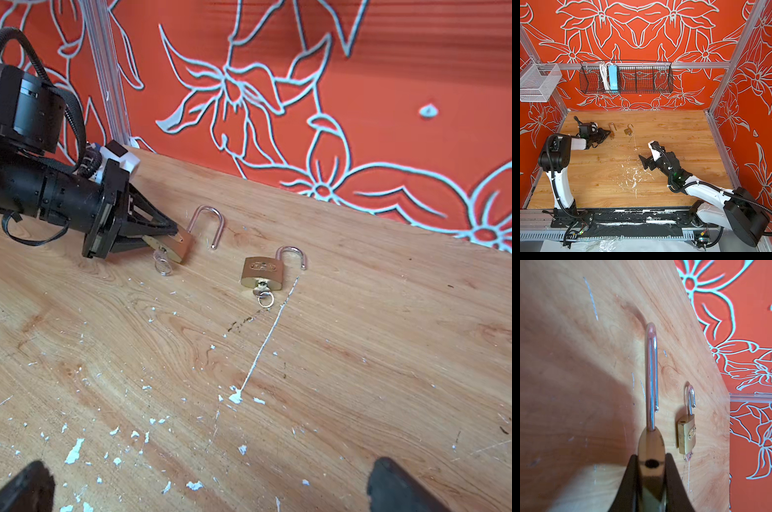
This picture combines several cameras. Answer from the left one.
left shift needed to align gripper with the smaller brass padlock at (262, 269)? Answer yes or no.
No.
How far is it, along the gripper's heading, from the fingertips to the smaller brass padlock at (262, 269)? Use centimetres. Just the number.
30.4
